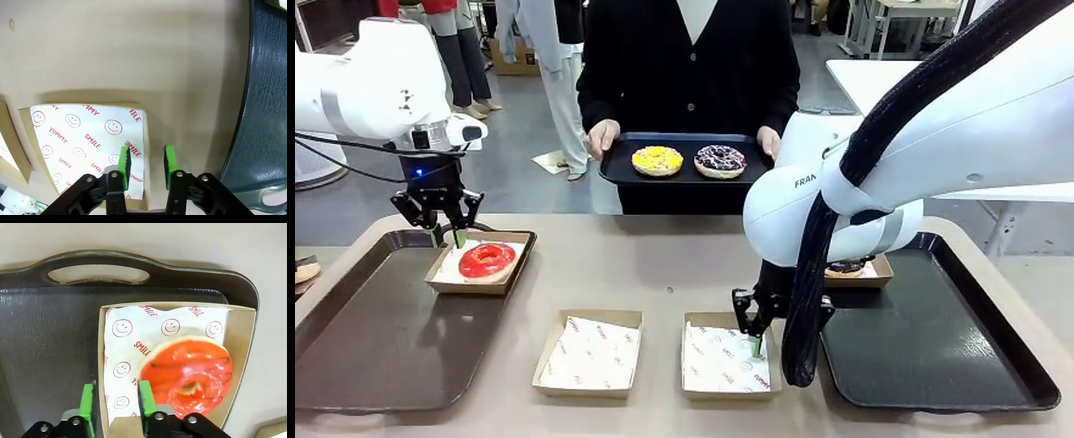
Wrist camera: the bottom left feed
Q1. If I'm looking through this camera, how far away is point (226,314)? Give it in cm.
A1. ~19.2 cm

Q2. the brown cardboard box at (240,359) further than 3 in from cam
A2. yes

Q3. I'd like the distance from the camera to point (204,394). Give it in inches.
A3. ~7.3 in

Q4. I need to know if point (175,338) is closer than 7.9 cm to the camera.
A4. no

